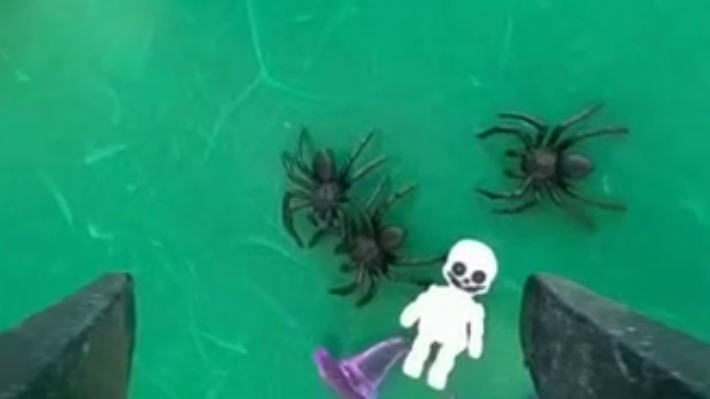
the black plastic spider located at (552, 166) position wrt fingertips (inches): right 2.1, up 0.2, forward 2.3
